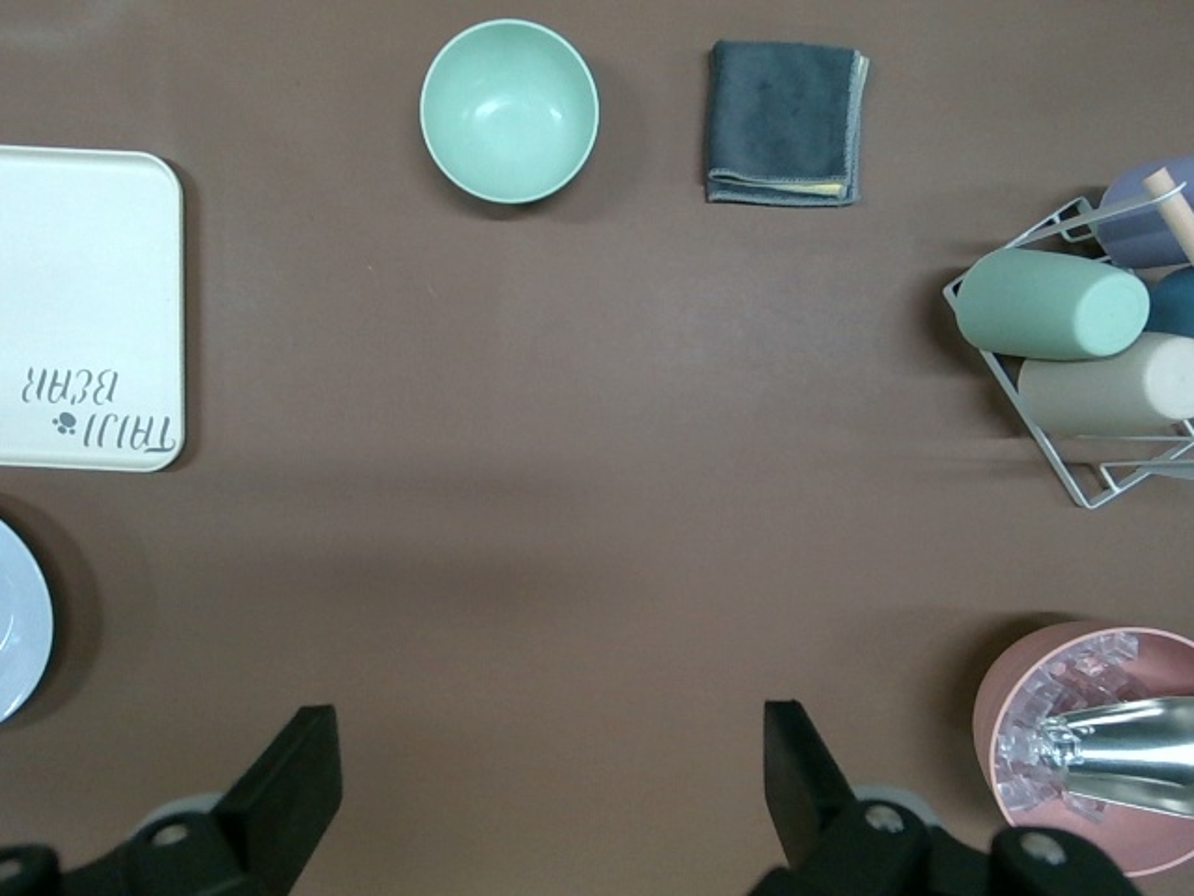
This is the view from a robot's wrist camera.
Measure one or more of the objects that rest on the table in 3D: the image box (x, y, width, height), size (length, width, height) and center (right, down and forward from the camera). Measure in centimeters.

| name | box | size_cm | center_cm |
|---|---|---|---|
| dark blue folded cloth | [707, 41, 162, 164] | [12.2, 12.2, 1.5] | [15.1, -25.9, 57.7] |
| mint green bowl | [420, 19, 179, 184] | [13.2, 13.0, 4.1] | [-6.7, -26.1, 57.0] |

